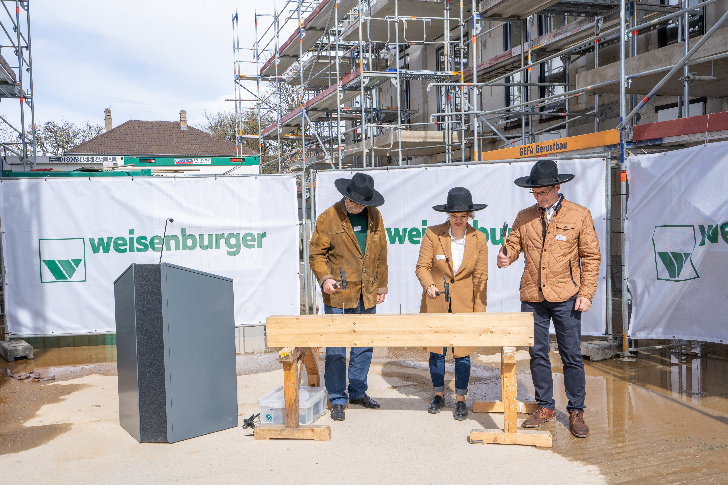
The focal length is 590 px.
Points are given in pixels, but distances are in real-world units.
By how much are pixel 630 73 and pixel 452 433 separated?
610 centimetres

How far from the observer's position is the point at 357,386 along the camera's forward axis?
17.7 ft

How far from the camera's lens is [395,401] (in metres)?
5.53

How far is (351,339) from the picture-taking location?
467 centimetres

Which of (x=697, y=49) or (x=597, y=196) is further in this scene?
(x=597, y=196)

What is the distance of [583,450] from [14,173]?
11196mm

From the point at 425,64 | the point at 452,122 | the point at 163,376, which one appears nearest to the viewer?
the point at 163,376

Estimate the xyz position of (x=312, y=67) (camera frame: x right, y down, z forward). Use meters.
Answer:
(-1.48, -5.06, 17.09)

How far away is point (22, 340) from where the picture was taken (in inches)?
313

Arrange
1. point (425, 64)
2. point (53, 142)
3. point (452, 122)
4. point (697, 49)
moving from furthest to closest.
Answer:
point (53, 142) → point (425, 64) → point (452, 122) → point (697, 49)

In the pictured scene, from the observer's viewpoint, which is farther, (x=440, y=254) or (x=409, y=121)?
(x=409, y=121)

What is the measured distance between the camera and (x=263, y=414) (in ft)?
15.9

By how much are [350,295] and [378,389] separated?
1.28 meters

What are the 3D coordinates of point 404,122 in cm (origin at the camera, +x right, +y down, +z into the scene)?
(131, -390, 1908)

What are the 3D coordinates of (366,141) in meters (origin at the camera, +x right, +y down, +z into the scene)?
(0.06, -2.66, 15.60)

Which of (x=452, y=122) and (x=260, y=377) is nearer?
(x=260, y=377)

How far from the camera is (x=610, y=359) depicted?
6.92 meters

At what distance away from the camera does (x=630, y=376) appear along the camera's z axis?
6168mm

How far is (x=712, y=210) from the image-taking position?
19.5ft

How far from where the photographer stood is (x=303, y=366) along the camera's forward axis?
22.2ft

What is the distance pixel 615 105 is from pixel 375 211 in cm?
791

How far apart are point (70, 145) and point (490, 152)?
148 feet

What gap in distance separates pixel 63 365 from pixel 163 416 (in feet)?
12.0
